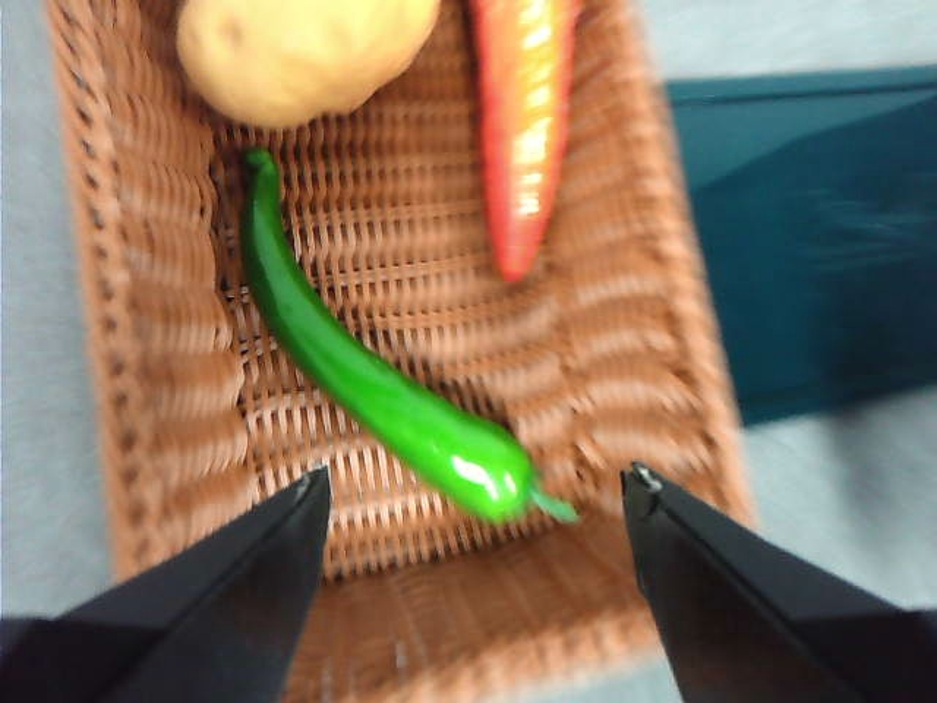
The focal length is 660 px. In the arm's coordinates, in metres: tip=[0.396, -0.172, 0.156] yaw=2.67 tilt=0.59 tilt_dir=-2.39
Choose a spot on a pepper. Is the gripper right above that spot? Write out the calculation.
Pepper: at (374, 390)
Where the gripper would land: (406, 485)
Error right in the picture: about -0.015 m
Error up in the picture: about 0.032 m
Picture right, in the arm's axes = (cos(yaw), sin(yaw)) = (cos(2.67), sin(2.67)) = (-0.891, 0.454)
Picture up, in the arm's axes = (-sin(yaw), cos(yaw)) = (-0.454, -0.891)
Move = error right * picture right + error up * picture up = -0.015 * (-0.891, 0.454) + 0.032 * (-0.454, -0.891) = (-0.001, -0.035) m
Target = tip + move = (0.396, -0.172) + (-0.001, -0.035) = (0.395, -0.207) m
Distance to move = sqrt((-0.001)^2 + (-0.035)^2) = 0.035 m
Lined up (within 0.02 m)? 0.035 >= 0.02, so no
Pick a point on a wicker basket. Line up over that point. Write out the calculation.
Wicker basket: at (646, 353)
Where the gripper would land: (406, 485)
Error right in the picture: about 0.085 m
Error up in the picture: about 0.048 m
Picture right, in the arm's axes = (cos(yaw), sin(yaw)) = (cos(2.67), sin(2.67)) = (-0.891, 0.454)
Picture up, in the arm's axes = (-sin(yaw), cos(yaw)) = (-0.454, -0.891)
Move = error right * picture right + error up * picture up = 0.085 * (-0.891, 0.454) + 0.048 * (-0.454, -0.891) = (-0.098, -0.004) m
Target = tip + move = (0.396, -0.172) + (-0.098, -0.004) = (0.298, -0.176) m
Distance to move = sqrt((-0.098)^2 + (-0.004)^2) = 0.098 m
Lined up already (within 0.02 m)? 0.098 >= 0.02, so no
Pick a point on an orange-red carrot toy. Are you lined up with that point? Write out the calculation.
Orange-red carrot toy: at (521, 109)
Where the gripper would land: (406, 485)
Error right in the picture: about 0.036 m
Error up in the picture: about 0.138 m
Picture right, in the arm's axes = (cos(yaw), sin(yaw)) = (cos(2.67), sin(2.67)) = (-0.891, 0.454)
Picture up, in the arm's axes = (-sin(yaw), cos(yaw)) = (-0.454, -0.891)
Move = error right * picture right + error up * picture up = 0.036 * (-0.891, 0.454) + 0.138 * (-0.454, -0.891) = (-0.095, -0.107) m
Target = tip + move = (0.396, -0.172) + (-0.095, -0.107) = (0.301, -0.279) m
Distance to move = sqrt((-0.095)^2 + (-0.107)^2) = 0.143 m
Lined up (within 0.02 m)? 0.143 >= 0.02, so no
